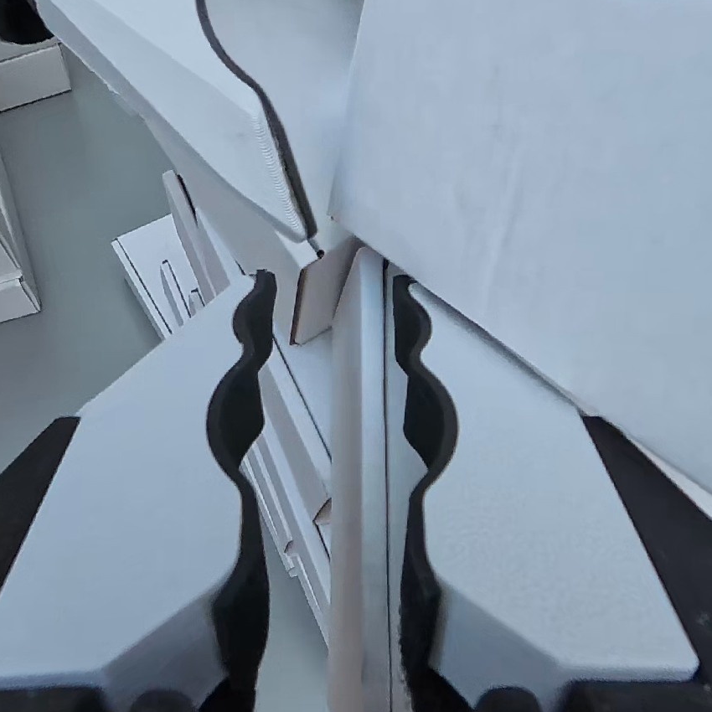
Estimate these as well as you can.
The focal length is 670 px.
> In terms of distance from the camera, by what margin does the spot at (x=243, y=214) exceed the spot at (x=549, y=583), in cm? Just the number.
9.4
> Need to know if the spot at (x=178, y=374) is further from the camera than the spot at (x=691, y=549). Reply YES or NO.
YES
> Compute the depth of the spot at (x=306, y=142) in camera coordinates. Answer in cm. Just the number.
15.9
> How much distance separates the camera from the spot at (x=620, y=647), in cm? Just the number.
6.7
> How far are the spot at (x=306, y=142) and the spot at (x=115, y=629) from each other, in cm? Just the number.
12.1
